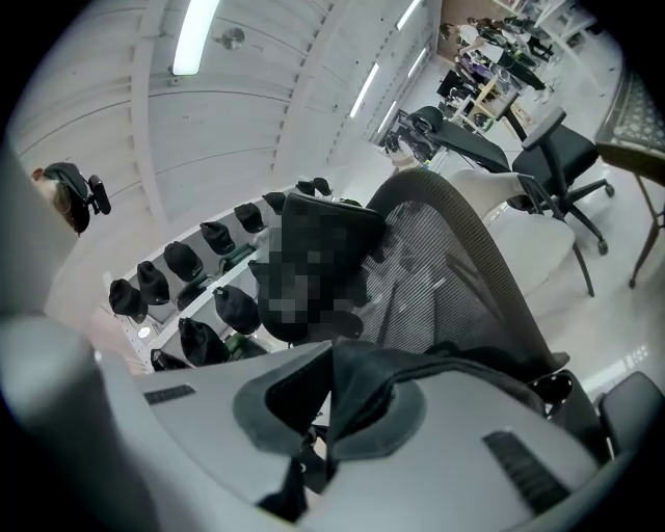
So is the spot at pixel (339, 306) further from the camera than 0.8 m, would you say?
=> No.
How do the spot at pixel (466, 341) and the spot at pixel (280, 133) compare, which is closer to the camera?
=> spot at pixel (466, 341)
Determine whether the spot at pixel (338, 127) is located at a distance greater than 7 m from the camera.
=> No.
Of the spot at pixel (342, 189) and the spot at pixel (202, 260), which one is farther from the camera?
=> spot at pixel (342, 189)
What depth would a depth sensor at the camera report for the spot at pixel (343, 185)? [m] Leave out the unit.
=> 4.95
